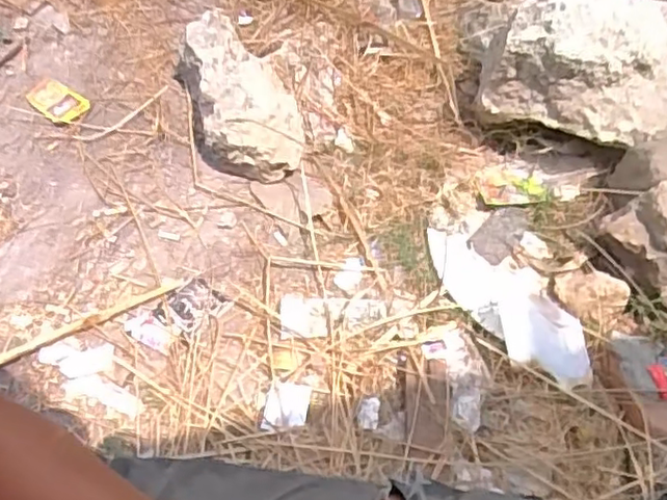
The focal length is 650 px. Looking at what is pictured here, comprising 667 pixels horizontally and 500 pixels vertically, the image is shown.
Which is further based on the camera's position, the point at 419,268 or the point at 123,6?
the point at 123,6

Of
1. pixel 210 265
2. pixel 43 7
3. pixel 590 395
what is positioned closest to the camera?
pixel 590 395

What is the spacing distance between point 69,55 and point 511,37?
2.401 feet

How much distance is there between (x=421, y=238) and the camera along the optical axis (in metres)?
1.021

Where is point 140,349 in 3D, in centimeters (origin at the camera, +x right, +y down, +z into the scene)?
(-26.7, 13.8, 88.2)

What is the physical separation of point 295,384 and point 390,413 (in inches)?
5.28

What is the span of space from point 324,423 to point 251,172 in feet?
1.382

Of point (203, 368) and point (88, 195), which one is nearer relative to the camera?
point (203, 368)

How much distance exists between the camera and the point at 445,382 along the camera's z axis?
0.861 m

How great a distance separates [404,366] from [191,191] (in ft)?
1.436

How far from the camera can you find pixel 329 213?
103.1 centimetres

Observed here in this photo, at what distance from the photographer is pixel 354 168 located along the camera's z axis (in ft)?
3.551

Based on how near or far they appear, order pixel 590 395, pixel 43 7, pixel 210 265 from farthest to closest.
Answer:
pixel 43 7 → pixel 210 265 → pixel 590 395

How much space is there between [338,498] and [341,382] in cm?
36.6

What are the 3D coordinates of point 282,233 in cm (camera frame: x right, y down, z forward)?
(-8.1, -2.6, 102.0)

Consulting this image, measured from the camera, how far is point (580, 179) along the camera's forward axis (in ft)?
3.492

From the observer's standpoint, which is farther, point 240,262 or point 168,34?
point 168,34

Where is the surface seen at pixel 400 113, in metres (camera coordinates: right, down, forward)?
(0.115, -0.237, 1.163)

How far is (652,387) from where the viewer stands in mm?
858

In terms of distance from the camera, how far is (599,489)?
81.4 centimetres

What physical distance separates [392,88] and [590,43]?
33.9 centimetres

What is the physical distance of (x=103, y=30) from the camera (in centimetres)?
114.7

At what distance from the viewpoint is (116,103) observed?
43.18 inches
